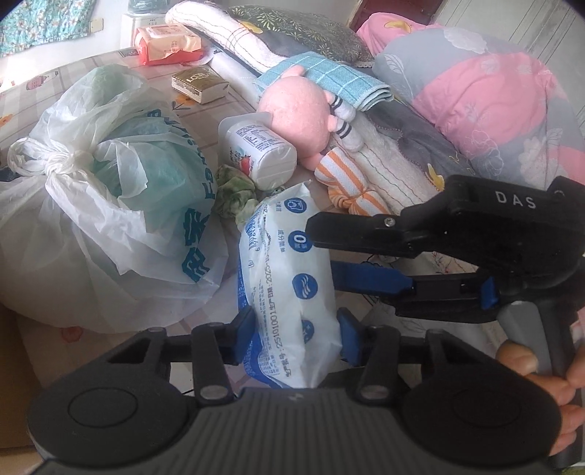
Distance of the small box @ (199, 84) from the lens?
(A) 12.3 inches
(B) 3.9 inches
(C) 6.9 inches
(A) 12.3 inches

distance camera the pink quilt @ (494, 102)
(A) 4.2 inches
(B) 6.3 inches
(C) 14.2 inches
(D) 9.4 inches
(C) 14.2 inches

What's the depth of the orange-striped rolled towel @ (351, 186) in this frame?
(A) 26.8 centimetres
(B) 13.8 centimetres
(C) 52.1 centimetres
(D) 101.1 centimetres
(A) 26.8 centimetres

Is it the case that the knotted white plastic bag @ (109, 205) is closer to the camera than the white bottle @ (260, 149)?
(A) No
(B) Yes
(B) Yes

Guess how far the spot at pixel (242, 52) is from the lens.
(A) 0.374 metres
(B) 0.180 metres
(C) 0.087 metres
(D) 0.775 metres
(A) 0.374 metres

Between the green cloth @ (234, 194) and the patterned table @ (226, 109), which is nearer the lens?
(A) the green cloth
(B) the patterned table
(A) the green cloth

